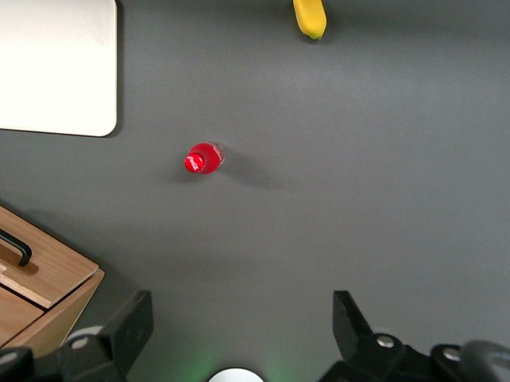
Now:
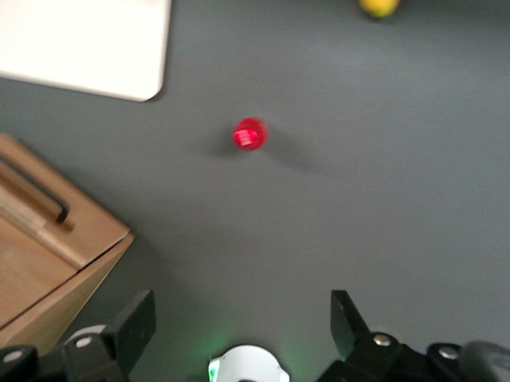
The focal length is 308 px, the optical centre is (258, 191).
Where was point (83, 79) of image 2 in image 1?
[38, 122]
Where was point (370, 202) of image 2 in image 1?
[331, 210]
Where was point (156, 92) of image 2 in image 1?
[114, 127]
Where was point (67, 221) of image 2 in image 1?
[29, 265]
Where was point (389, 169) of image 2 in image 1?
[345, 176]
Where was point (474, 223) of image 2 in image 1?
[432, 219]
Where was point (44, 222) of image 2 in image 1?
[4, 269]
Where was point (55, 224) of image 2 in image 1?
[16, 269]
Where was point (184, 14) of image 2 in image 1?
[132, 52]
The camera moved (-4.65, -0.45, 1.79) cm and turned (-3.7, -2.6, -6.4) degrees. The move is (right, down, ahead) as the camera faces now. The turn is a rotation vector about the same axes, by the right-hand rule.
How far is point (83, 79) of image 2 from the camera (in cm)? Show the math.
Match in image 1: (38, 122)
Lens distortion: small
With the camera's turn undone = (38, 122) rotated by (3.7, 2.6, 6.4) degrees = (64, 80)
Disparity in x = 64 - 83 = -19 px
Pixels from centre = 64 - 258 = -194 px
Depth = (focal length * move right - pixels from centre * move ahead) / disparity = (308 * (-4.65) - (-194) * 1.79) / (-19) = (-1432.2 - (-347.26)) / (-19) = -1084.94 / (-19) = 57.1 cm
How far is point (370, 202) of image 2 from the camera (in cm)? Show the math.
Match in image 1: (331, 210)
Lens distortion: small
With the camera's turn undone = (331, 210) rotated by (3.7, 2.6, 6.4) degrees = (344, 199)
Disparity in x = 344 - 370 = -26 px
Pixels from centre = 344 - 258 = 86 px
Depth = (focal length * move right - pixels from centre * move ahead) / disparity = (308 * (-4.65) - 86 * 1.79) / (-26) = (-1432.2 - 153.94) / (-26) = -1586.14 / (-26) = 61.0 cm
